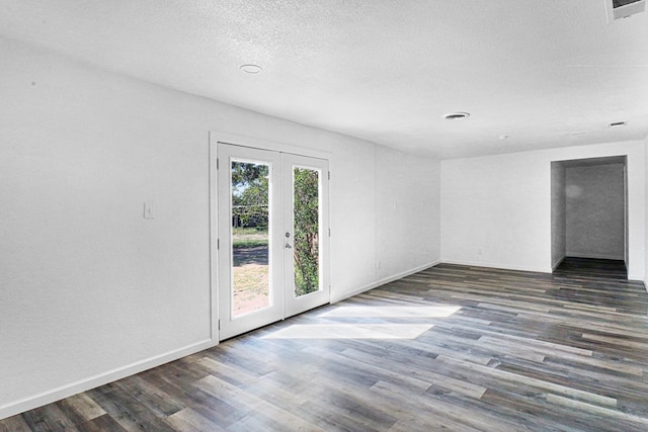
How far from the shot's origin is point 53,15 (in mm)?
2027

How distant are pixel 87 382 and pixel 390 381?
228 cm

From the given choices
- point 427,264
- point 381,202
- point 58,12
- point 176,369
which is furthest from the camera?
point 427,264

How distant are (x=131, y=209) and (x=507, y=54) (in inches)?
122

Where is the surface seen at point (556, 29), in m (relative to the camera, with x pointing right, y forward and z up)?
(1.40, 2.21, 1.13)

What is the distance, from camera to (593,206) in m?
8.91

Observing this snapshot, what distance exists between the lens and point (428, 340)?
12.1ft

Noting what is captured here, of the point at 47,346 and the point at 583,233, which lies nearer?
the point at 47,346

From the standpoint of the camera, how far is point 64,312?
2611 mm

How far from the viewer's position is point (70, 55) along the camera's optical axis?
2562 mm

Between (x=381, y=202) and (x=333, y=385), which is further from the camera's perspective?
(x=381, y=202)

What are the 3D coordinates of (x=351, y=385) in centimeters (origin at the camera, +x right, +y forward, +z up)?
(21, 278, -129)

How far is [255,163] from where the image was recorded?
13.2ft

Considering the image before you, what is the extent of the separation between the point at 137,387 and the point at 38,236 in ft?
4.30

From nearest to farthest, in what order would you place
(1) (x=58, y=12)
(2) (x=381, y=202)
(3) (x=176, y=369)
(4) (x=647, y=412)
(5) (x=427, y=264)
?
(1) (x=58, y=12) → (4) (x=647, y=412) → (3) (x=176, y=369) → (2) (x=381, y=202) → (5) (x=427, y=264)

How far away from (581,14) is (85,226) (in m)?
3.49

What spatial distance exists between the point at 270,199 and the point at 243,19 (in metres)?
2.34

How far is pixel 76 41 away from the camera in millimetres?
2354

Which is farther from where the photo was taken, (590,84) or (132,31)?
(590,84)

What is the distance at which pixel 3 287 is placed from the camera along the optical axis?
7.72 ft

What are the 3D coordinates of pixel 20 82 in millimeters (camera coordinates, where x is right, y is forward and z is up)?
(-2006, 2424, 884)

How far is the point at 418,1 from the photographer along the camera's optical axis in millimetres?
1911

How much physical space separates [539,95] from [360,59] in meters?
2.02
